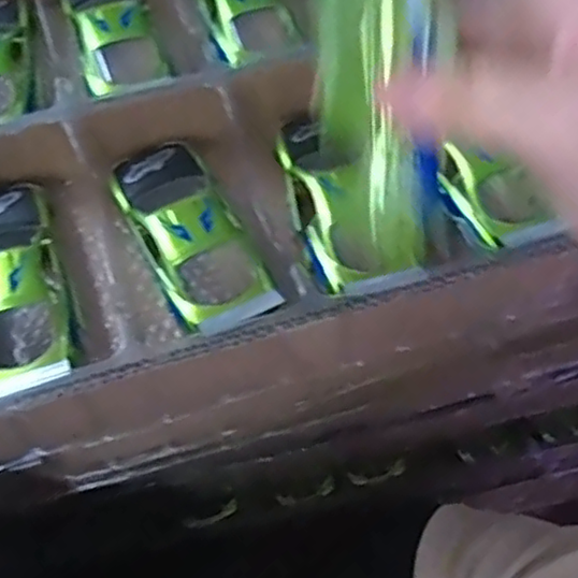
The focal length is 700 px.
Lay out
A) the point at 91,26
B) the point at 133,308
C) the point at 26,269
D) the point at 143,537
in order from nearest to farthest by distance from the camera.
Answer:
the point at 26,269 < the point at 133,308 < the point at 91,26 < the point at 143,537

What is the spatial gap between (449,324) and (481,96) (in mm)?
159

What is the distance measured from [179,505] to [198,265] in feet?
0.856

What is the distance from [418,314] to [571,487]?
22.53 inches

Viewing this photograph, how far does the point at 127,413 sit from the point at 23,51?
0.770 feet

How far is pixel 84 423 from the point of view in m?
0.308

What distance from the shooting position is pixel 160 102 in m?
0.373

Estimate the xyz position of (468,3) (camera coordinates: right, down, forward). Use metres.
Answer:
(0.061, -0.097, 0.250)

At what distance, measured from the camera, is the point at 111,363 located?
0.956 ft

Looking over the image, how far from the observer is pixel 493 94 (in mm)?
205

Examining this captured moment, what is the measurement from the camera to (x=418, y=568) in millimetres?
433

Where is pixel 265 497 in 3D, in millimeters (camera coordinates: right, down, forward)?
(-19, 175, 575)

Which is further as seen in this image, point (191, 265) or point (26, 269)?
point (191, 265)

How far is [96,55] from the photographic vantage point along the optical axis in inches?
16.36

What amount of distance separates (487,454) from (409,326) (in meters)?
0.347

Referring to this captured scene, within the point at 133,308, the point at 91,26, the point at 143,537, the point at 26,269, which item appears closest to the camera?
the point at 26,269

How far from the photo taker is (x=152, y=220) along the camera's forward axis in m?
0.346

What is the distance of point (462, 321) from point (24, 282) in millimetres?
210

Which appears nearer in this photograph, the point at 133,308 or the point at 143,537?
the point at 133,308

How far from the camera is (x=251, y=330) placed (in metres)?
0.303

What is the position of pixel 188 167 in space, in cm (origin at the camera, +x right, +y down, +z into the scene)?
(-5.3, -6.3, 37.1)

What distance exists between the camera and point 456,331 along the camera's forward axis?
352 mm

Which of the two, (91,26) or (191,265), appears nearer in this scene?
(191,265)
